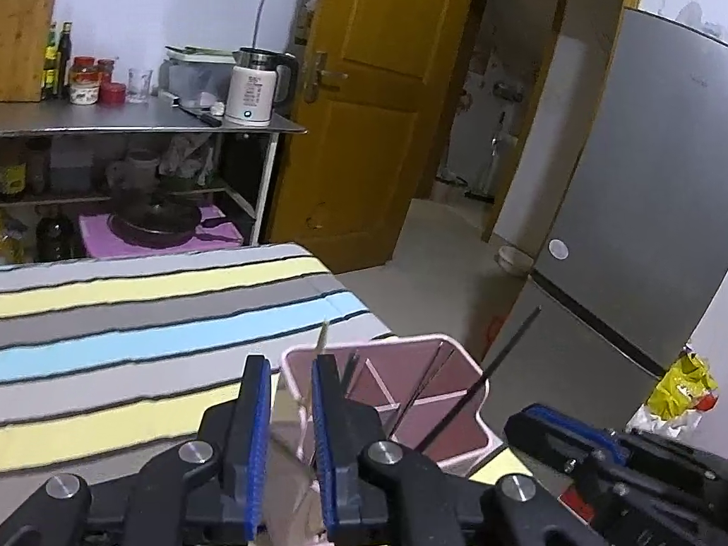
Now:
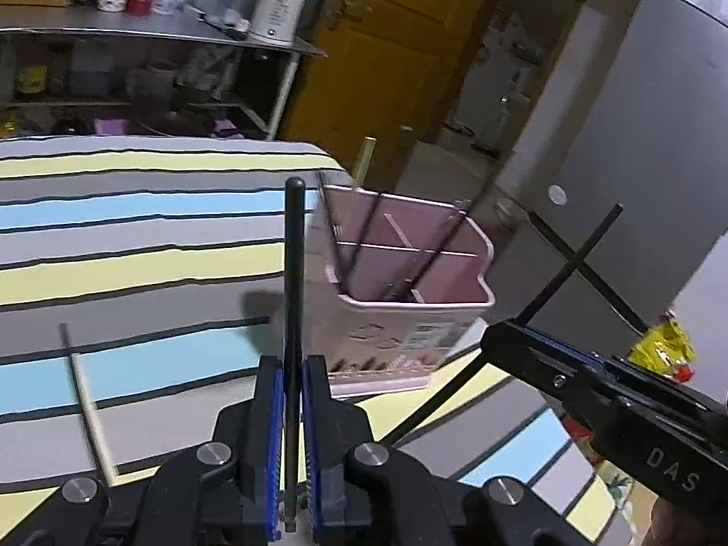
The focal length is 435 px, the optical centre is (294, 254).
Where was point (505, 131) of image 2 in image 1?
[498, 175]
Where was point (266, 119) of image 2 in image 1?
[253, 203]
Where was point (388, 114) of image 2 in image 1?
[375, 181]
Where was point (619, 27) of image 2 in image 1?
[598, 52]
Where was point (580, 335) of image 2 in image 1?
[596, 389]
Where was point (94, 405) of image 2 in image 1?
out of view
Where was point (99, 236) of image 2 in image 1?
[66, 391]
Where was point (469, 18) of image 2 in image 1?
[448, 69]
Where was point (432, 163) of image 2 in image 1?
[428, 219]
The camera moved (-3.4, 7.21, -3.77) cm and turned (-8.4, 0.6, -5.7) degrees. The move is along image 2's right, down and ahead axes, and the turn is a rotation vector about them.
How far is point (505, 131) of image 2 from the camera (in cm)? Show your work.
In image 1: (498, 175)
Lens distortion: too large to triangulate
Estimated depth ≈ 359.3 cm
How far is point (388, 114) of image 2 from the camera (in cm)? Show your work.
In image 1: (375, 181)
Lens distortion: too large to triangulate
Estimated depth ≈ 189.8 cm
